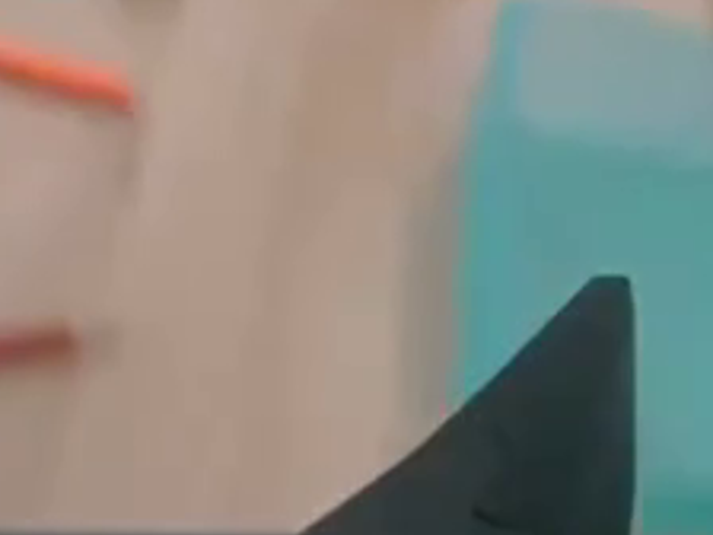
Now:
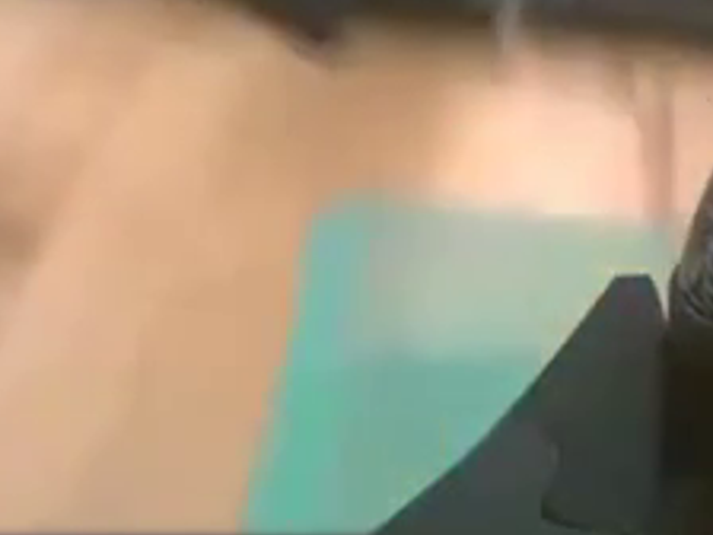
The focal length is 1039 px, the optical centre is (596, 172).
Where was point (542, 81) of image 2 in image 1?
out of view
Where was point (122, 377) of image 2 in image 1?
[287, 121]
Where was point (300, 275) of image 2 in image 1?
[427, 44]
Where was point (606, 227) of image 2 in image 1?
[678, 33]
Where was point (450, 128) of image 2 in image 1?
out of view
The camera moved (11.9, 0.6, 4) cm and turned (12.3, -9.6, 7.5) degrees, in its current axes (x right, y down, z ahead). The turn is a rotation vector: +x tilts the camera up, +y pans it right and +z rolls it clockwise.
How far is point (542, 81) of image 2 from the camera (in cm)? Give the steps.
Same point in image 1: out of view, so can't triangulate
Depth ≈ 53.9 cm
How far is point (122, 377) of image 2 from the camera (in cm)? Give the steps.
Same point in image 1: (287, 121)
Lens distortion: small
Corrected for the turn = (287, 121) rotated by (-12.3, 9.6, -7.5) degrees = (476, 372)
Parallax in x = 476 - 122 = 354 px
Pixels from centre = 476 - 596 = -120 px
Depth = (focal length * move right - pixels from centre * move ahead) / parallax = (1039 * 11.9 - (-120) * 4) / 354 = (12364.1 - (-480)) / 354 = 12844.1 / 354 = 36.3 cm
